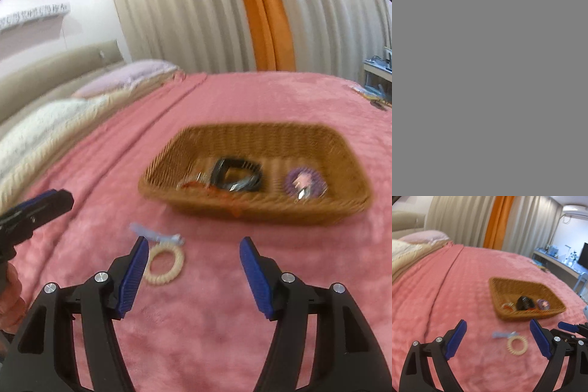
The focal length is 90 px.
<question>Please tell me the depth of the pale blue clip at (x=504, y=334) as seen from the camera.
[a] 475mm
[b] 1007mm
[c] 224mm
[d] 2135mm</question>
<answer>[c] 224mm</answer>
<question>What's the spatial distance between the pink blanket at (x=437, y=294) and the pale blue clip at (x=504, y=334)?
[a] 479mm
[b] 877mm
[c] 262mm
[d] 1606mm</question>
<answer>[c] 262mm</answer>
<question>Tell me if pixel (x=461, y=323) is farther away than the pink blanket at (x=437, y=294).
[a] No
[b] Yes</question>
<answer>[a] No</answer>
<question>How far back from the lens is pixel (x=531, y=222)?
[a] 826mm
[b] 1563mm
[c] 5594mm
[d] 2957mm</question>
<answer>[b] 1563mm</answer>
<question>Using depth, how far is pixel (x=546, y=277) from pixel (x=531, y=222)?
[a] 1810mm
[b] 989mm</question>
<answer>[a] 1810mm</answer>
